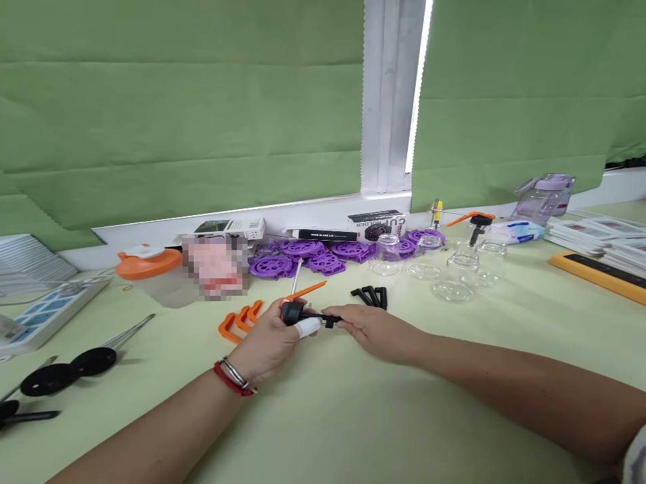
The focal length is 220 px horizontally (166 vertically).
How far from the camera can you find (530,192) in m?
0.580

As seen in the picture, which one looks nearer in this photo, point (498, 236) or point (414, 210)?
point (498, 236)

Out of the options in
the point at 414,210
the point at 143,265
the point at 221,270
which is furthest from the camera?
the point at 414,210

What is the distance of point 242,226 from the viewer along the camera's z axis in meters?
0.520

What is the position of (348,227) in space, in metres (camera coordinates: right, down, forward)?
(0.075, -0.055, 0.624)

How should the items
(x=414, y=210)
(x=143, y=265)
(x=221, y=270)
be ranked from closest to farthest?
(x=143, y=265)
(x=221, y=270)
(x=414, y=210)

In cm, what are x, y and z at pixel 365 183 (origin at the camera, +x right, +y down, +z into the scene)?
(13.0, -23.5, 64.4)

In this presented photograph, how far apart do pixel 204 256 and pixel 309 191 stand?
0.326 m

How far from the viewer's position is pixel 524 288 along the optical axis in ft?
1.241

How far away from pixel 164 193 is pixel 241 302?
0.362m

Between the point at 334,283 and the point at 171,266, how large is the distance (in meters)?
0.303

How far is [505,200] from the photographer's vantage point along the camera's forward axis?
0.663 meters

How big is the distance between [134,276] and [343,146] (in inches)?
21.34

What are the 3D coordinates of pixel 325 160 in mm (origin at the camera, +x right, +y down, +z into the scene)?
(8, -270, 538)

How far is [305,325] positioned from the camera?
28.1 centimetres

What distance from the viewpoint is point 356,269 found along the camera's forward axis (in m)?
0.507

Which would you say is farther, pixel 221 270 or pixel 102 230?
pixel 102 230

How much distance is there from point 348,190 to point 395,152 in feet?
0.638

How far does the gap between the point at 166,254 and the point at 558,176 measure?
0.946m

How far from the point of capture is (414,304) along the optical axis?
37.7 centimetres

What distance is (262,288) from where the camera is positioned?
0.473 meters

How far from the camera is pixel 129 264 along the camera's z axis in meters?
0.381
